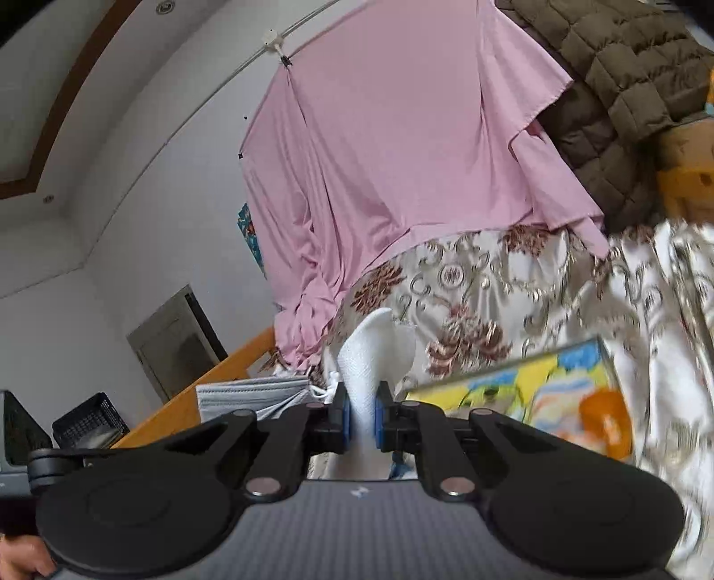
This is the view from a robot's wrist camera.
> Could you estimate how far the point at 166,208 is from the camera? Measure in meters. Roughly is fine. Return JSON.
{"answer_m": 1.5}
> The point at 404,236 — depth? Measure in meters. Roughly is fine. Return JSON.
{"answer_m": 0.9}
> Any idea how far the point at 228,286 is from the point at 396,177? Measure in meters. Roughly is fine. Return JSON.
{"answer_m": 0.9}
